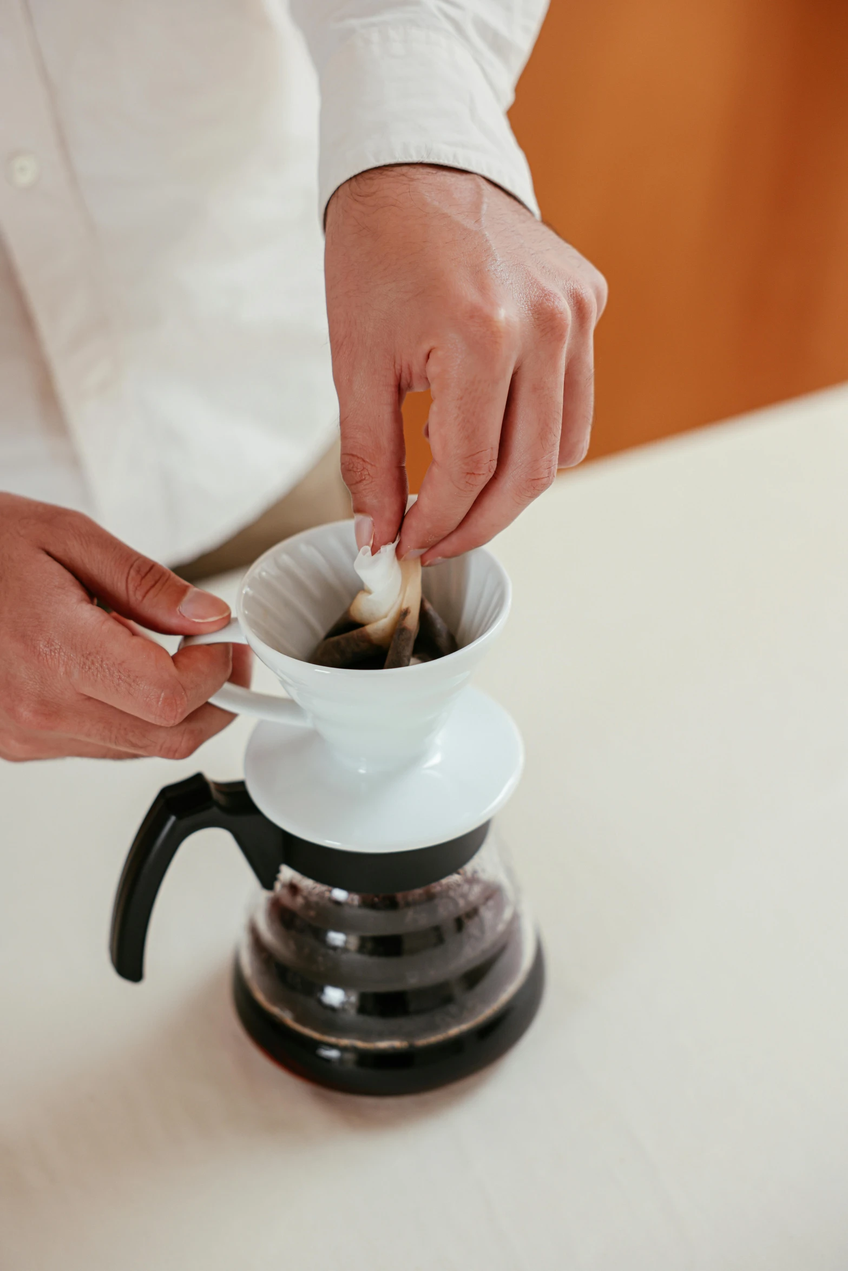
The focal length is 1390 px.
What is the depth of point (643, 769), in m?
0.679
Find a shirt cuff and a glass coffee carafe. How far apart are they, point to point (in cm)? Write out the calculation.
Shirt cuff: at (413, 112), depth ≈ 54.8 cm
Glass coffee carafe: at (356, 947), depth ≈ 54.3 cm
Offset in the image plane ≈ 32.9 cm
Depth offset = 54.8 - 54.3 = 0.5 cm
Total distance = √(offset in the image plane² + depth offset²) = √(32.9² + 0.5²) = 32.9 cm
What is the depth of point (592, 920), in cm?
61.0
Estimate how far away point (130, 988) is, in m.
0.593
